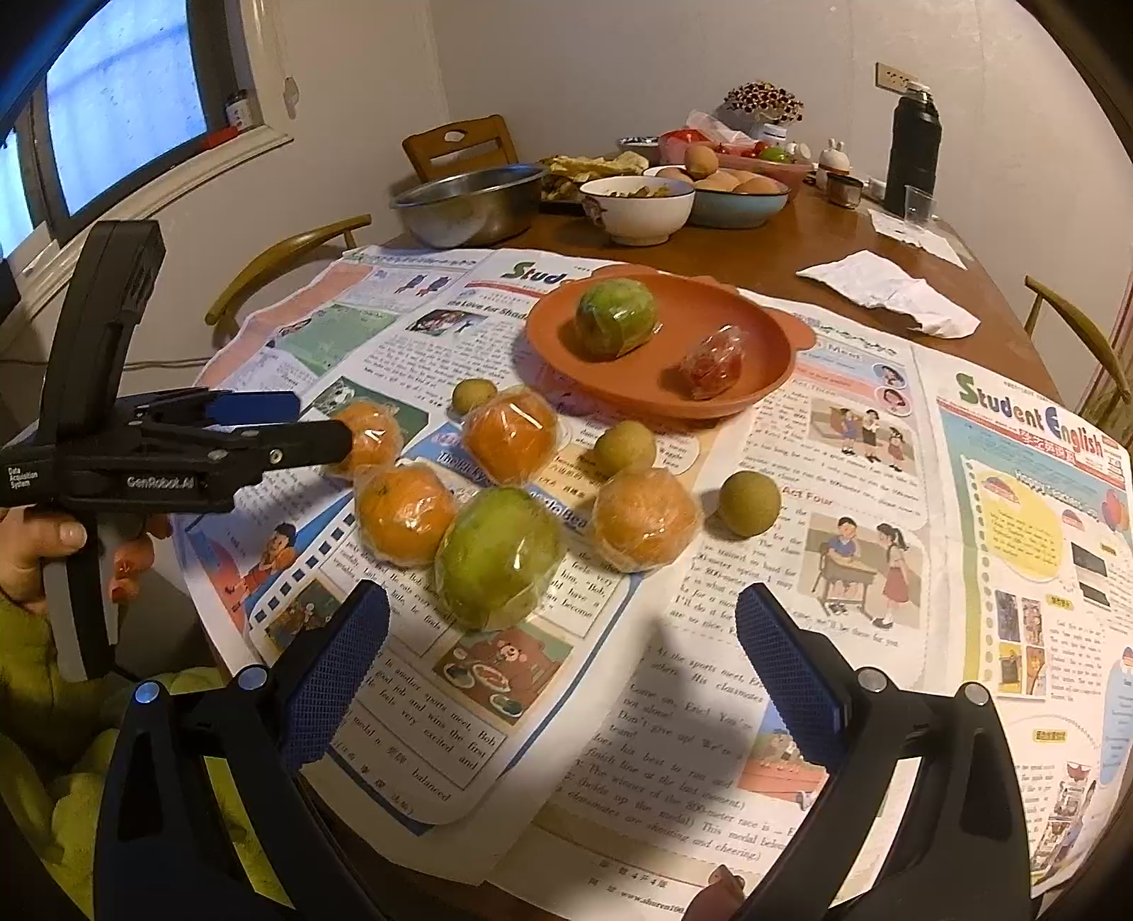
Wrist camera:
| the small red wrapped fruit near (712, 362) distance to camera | 20.0 centimeters |
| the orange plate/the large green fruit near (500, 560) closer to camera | the large green fruit |
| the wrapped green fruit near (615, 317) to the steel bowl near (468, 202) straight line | 25.6 centimeters |
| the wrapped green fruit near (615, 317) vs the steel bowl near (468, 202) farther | the steel bowl |
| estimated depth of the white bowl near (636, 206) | 33.1 centimeters |
